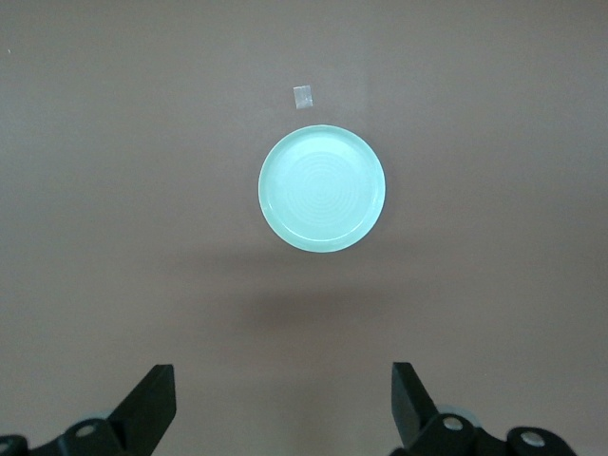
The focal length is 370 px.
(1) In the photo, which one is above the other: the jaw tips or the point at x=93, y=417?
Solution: The jaw tips
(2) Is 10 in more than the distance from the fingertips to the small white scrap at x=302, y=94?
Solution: No
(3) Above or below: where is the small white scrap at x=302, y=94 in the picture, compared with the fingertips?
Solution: Above
